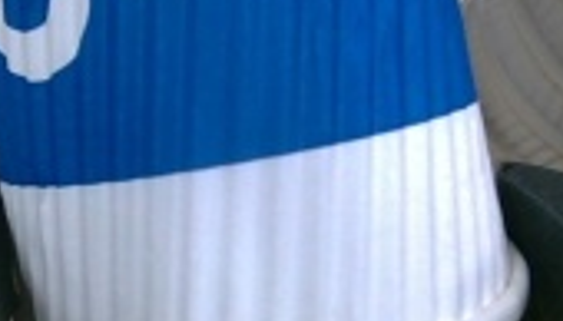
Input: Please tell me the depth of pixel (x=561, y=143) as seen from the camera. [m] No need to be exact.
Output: 0.17 m.
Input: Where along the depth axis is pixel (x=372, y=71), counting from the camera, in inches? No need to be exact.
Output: 3 in.
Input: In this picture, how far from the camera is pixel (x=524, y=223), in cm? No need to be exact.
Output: 9 cm.
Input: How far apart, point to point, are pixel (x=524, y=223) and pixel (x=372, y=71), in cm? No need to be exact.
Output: 3 cm.
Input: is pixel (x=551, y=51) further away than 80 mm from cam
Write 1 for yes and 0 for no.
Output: 1
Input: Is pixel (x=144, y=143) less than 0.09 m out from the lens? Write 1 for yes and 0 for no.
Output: 1
